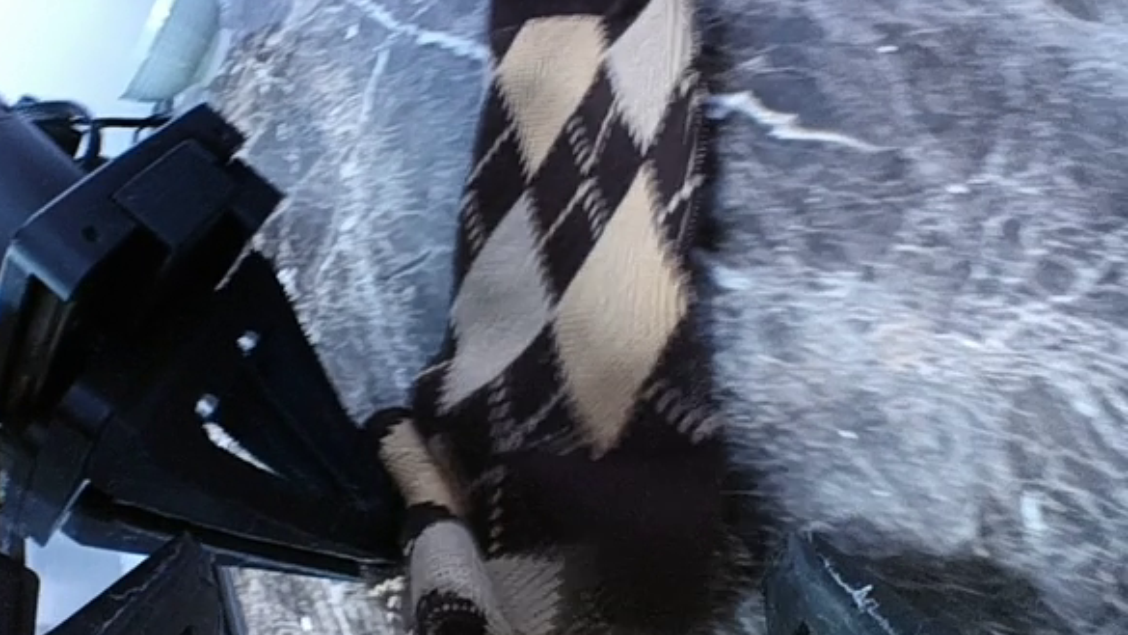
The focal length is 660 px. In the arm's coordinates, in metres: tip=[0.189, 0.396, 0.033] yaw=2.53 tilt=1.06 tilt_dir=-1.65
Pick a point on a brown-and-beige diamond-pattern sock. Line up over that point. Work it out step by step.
Brown-and-beige diamond-pattern sock: pixel (552, 454)
Where the gripper would land: (605, 568)
Error right in the picture ≈ -0.011 m
Error up in the picture ≈ 0.024 m
Picture right, in the arm's axes = (cos(yaw), sin(yaw)) = (cos(2.53), sin(2.53)) = (-0.819, 0.574)
Picture up, in the arm's axes = (-sin(yaw), cos(yaw)) = (-0.574, -0.819)
Move = error right × picture right + error up × picture up = -0.011 × (-0.819, 0.574) + 0.024 × (-0.574, -0.819) = (-0.005, -0.026) m
Target = tip + move = (0.189, 0.396) + (-0.005, -0.026) = (0.184, 0.370) m
Length of the move = √((-0.005)² + (-0.026)²) = 0.026 m
Already lined up (within 0.02 m)? 0.026 ≥ 0.02, so no
